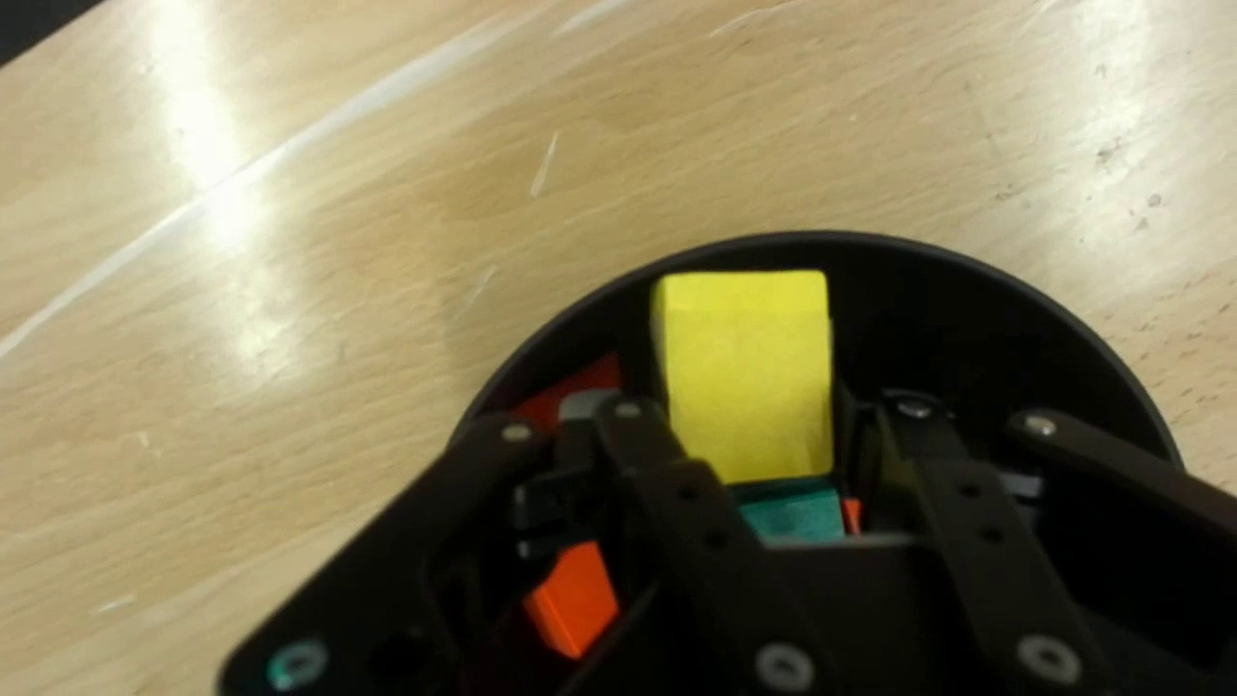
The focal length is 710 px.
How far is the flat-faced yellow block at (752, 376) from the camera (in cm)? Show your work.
Physical size: about 3.6 cm
Edges: (663, 380), (832, 374)
Apparent size = sqrt((832 - 663)^2 + (380 - 374)^2) = 169 px
Distance = focal length * physical size / apparent size = 710 * 3.6 / 169 = 15.1 cm
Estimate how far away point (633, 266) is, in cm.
20.7
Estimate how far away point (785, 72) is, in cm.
19.1
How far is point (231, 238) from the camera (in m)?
0.211
